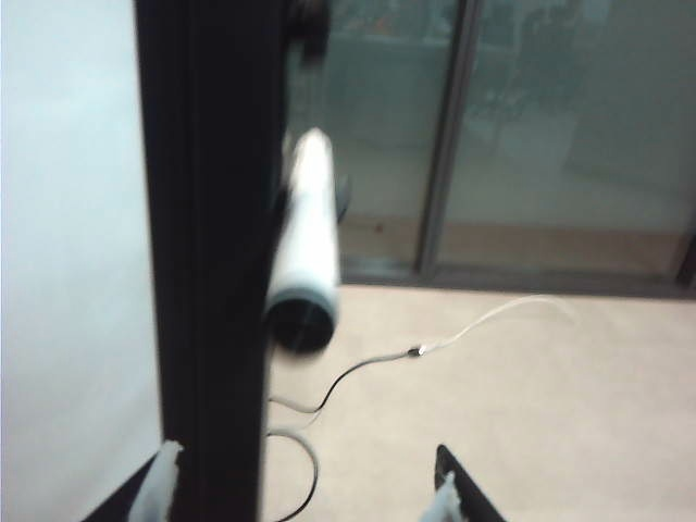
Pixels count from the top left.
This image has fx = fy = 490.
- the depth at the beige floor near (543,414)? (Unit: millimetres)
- 1379 millimetres
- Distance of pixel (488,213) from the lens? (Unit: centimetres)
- 176.8 centimetres
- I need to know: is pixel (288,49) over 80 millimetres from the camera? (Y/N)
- Y
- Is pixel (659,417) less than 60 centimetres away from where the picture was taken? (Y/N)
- N
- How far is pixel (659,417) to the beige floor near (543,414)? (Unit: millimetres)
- 357 millimetres
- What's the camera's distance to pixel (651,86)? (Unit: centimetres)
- 158.2 centimetres
